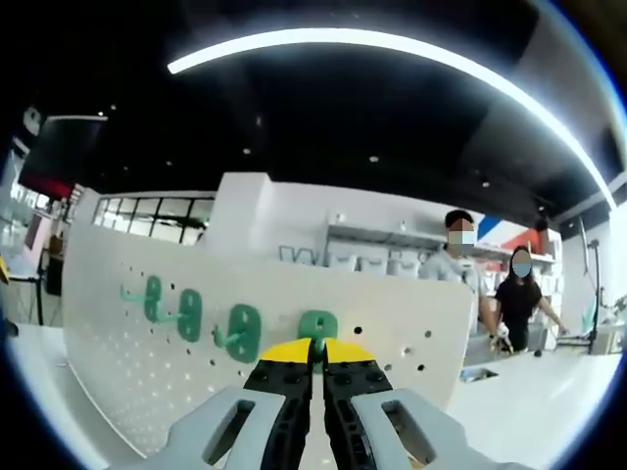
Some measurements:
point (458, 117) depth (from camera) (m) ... 1.39
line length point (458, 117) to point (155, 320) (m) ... 2.34
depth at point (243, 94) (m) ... 1.54
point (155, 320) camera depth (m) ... 0.14
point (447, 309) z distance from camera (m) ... 0.12
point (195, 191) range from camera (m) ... 3.41
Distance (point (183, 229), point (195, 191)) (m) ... 0.77
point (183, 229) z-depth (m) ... 3.37
